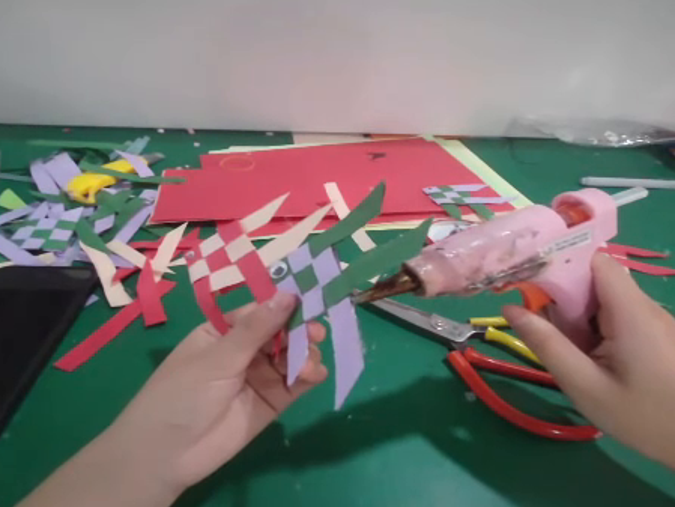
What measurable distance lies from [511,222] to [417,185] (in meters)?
0.329

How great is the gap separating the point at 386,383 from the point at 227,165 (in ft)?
1.203

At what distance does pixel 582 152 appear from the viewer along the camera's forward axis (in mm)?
611

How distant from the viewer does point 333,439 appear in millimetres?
279

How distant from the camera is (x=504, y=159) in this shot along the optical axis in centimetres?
59.0

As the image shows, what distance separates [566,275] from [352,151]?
42.5 cm

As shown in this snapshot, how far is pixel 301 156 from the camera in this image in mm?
566

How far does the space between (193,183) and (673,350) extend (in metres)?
0.443

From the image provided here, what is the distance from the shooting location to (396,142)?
1.979 feet

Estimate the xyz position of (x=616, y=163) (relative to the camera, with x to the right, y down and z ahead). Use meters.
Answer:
(0.348, -0.150, 0.583)

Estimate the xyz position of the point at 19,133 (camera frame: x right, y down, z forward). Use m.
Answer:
(-0.392, -0.197, 0.569)

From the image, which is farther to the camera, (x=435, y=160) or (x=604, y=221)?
(x=435, y=160)

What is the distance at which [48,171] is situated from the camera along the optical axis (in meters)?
0.475

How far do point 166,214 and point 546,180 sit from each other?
0.420 m

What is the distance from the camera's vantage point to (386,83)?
59.5cm

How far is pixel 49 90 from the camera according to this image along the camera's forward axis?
65.3 cm

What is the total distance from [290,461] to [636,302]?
20.1 cm

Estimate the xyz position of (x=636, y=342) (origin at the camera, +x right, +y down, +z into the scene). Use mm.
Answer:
(122, 47, 201)

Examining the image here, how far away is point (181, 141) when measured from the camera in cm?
57.8
